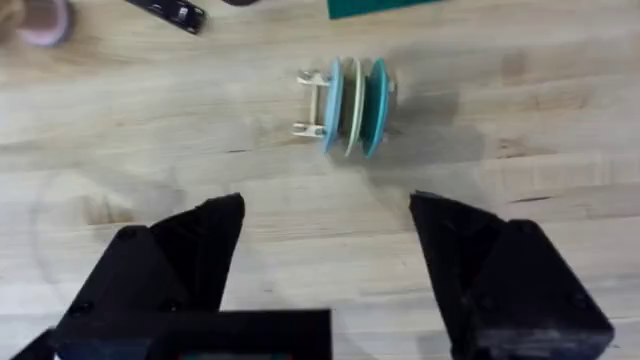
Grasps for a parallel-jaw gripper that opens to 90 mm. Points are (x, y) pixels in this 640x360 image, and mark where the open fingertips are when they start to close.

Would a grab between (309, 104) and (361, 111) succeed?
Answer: Yes

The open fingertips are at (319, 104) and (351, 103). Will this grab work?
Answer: Yes

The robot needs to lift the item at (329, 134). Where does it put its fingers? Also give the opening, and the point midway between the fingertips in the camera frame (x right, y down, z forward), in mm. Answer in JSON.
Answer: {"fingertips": [[319, 105], [350, 108]], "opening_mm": 35, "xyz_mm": [12, -77, 415]}

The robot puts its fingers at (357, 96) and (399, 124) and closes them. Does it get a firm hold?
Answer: Yes

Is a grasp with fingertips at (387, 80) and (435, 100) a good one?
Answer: No

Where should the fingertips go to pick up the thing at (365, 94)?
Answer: [[353, 90], [406, 108]]

